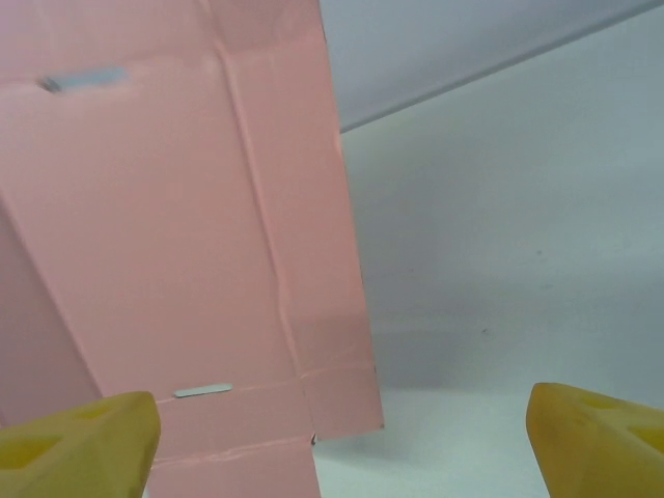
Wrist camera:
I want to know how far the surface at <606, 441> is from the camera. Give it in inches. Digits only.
2.7
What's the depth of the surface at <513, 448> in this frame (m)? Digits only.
0.241
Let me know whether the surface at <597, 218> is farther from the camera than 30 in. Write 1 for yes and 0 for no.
0
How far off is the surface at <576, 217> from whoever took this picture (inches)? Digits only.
11.8
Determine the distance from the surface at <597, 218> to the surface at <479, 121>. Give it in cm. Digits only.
18.1
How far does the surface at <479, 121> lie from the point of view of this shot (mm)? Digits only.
428
